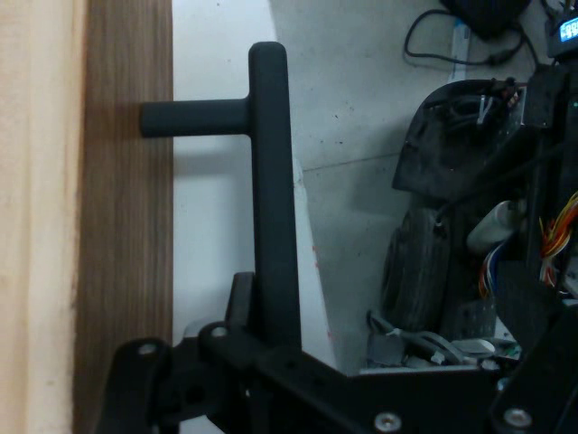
Of the point at (416, 251) and the point at (318, 289), the one farther from the camera is the point at (416, 251).
The camera is separated from the point at (489, 173) by 615 millimeters.
The distance from the camera to the point at (314, 208) is 799 millimeters.
